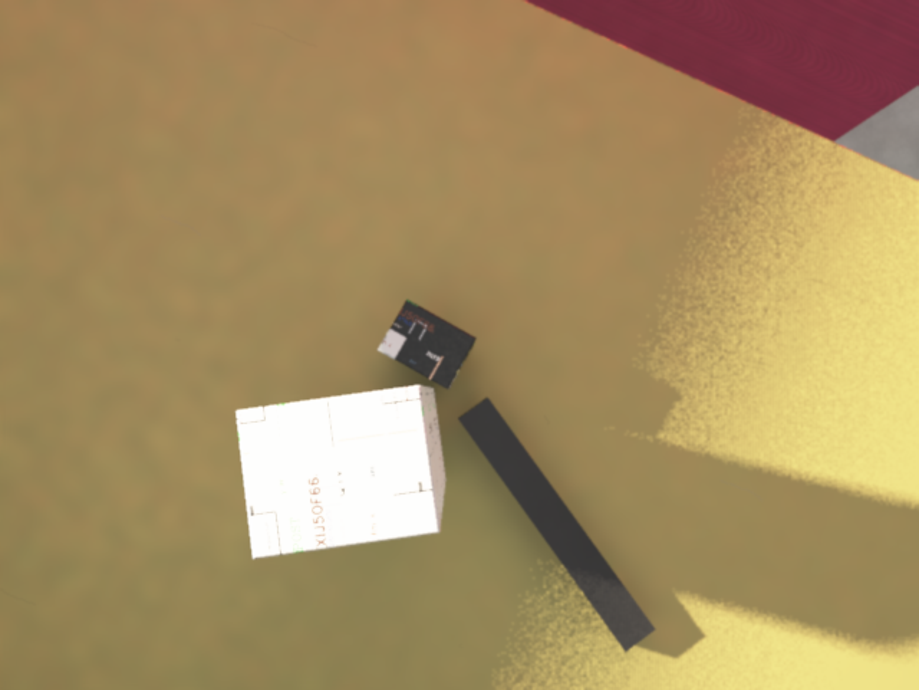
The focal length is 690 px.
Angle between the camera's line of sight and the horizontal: 86 deg
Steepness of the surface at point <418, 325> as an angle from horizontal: 0 deg
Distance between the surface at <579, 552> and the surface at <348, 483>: 0.18 meters
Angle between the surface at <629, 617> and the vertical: 90 deg
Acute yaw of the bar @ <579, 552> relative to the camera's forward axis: 40 deg
